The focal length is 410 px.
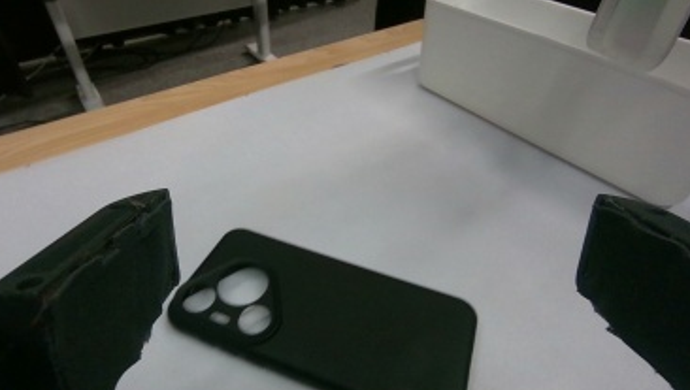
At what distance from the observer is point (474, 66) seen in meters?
0.381

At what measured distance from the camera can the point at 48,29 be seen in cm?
159.3

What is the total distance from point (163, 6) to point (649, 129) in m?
1.684

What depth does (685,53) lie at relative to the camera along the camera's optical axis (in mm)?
332

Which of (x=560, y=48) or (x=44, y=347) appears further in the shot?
(x=560, y=48)

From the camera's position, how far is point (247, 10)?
7.033 ft

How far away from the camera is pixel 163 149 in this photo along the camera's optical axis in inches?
13.61

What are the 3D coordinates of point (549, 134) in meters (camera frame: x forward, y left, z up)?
(0.356, -0.177, 0.052)

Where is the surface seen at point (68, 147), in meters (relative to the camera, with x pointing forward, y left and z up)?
(0.370, 0.254, 0.043)

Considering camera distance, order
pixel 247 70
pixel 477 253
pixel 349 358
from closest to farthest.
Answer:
pixel 349 358 → pixel 477 253 → pixel 247 70

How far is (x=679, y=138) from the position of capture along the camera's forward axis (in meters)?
0.282

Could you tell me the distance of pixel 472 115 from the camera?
1.344ft

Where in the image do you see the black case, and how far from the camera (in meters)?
(336, 330), 0.219 meters

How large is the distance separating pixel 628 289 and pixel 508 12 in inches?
16.56

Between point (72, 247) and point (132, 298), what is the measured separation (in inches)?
0.55

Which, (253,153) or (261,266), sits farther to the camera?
(253,153)

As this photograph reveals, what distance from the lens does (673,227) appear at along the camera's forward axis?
75mm

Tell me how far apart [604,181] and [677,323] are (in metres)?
0.317

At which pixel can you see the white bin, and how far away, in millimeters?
(551, 70), 329 millimeters
